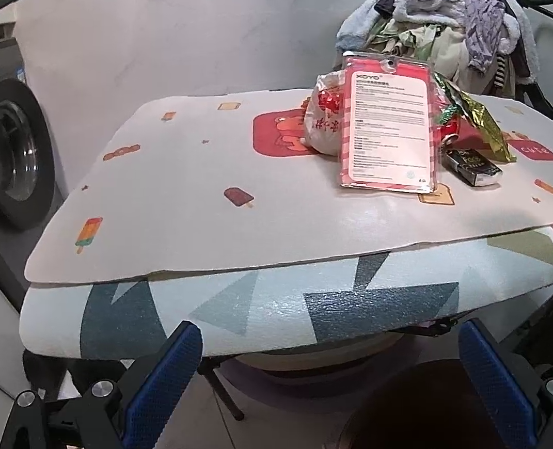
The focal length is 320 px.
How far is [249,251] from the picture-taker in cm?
25.7

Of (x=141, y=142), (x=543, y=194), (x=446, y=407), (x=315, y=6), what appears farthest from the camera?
(x=315, y=6)

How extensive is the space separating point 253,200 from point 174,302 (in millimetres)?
131

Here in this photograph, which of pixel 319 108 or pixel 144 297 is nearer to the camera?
pixel 144 297

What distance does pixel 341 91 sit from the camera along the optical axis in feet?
1.07

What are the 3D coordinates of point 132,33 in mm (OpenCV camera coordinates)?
(-564, -697, 938)

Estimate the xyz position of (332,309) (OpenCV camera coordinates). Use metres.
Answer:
(0.038, 0.059, 0.212)

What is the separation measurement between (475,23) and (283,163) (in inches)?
36.33

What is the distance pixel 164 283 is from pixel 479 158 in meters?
0.37

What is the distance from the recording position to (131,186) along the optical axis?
1.155 feet

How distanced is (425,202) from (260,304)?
19.2 centimetres

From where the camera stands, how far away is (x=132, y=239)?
0.910 feet

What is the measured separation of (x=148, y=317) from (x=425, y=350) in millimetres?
667

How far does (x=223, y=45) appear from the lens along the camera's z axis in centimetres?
108.9

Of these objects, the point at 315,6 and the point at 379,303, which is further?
the point at 315,6

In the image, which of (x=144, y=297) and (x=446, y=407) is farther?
(x=446, y=407)

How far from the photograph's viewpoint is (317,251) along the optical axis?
9.86 inches

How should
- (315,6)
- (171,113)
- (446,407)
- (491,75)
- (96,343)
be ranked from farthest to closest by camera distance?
(315,6), (491,75), (171,113), (446,407), (96,343)

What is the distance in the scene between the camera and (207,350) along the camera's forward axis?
20.4cm

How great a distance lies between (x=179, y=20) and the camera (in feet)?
3.20

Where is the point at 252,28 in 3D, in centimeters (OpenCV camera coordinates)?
(-12.3, -76.5, 107.8)

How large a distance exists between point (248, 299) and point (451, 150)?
11.89 inches

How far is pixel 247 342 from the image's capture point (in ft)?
0.67
